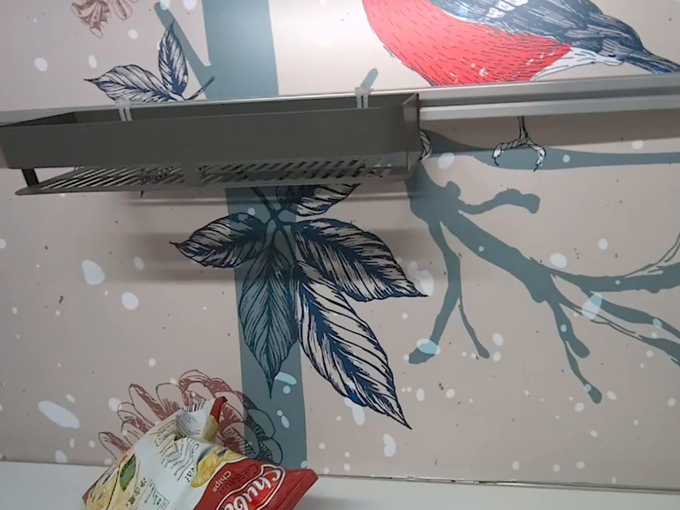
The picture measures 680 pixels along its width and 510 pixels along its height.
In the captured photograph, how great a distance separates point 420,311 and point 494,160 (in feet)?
0.621

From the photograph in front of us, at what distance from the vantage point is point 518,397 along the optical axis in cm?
56.9

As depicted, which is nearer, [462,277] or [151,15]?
[462,277]

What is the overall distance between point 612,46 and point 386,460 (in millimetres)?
529

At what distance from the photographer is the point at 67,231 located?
72.5cm

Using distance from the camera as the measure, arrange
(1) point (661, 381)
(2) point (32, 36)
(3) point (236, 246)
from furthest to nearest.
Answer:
1. (2) point (32, 36)
2. (3) point (236, 246)
3. (1) point (661, 381)

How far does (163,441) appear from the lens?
20.84 inches

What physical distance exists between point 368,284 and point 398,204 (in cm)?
10.0

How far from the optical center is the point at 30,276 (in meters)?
0.744

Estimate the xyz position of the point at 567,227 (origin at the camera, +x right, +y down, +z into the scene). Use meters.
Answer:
(0.266, -0.029, 0.542)

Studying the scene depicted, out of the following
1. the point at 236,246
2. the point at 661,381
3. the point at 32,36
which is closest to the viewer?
the point at 661,381

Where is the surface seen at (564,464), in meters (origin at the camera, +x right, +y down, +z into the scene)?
(0.281, 0.245, 0.554)

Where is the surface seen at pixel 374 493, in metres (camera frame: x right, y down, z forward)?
(0.043, 0.261, 0.545)

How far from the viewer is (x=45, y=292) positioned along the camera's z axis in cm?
74.1

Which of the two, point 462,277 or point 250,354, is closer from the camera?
point 462,277

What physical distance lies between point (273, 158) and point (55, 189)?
0.260 meters

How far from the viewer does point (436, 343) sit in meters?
0.596

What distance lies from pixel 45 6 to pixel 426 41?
47.8 cm

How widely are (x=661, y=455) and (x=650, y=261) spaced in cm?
22.2

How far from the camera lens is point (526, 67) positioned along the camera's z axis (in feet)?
1.789

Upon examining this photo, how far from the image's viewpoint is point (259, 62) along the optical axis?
0.638 meters

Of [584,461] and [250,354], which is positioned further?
[250,354]

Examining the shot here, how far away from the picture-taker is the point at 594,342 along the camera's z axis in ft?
1.767
